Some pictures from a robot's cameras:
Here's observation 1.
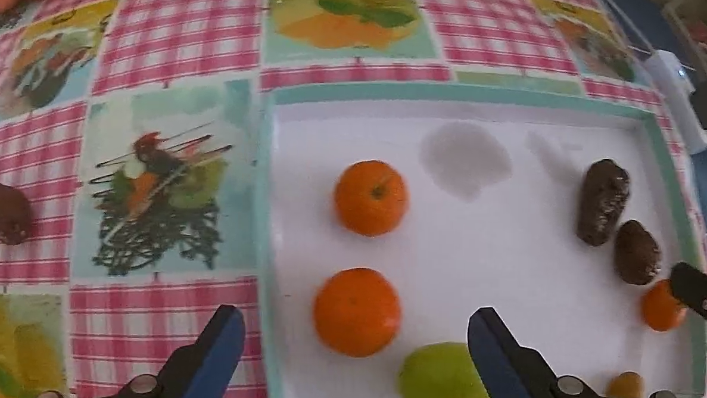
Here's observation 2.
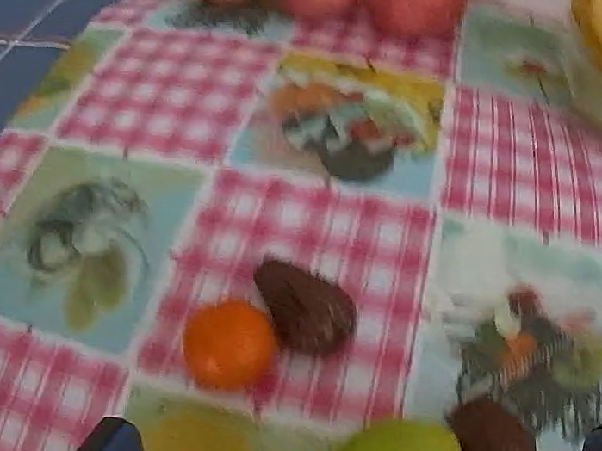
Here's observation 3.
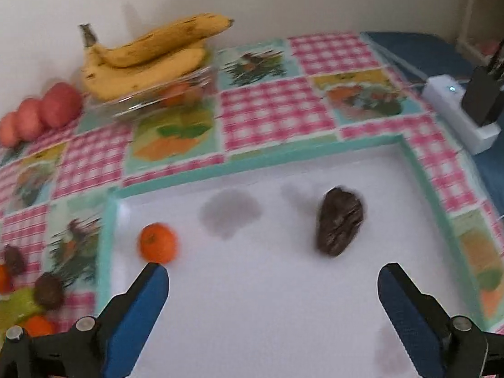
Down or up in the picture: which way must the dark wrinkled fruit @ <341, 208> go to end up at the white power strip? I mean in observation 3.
Up
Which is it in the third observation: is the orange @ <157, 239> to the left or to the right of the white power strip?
Left
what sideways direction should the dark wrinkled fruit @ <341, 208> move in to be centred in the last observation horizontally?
Left
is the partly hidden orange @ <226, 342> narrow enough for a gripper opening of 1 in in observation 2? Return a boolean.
False
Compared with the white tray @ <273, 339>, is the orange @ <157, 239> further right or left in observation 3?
Left
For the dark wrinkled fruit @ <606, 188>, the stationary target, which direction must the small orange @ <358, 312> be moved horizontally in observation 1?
Right
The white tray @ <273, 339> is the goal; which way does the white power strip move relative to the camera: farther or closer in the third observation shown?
Closer
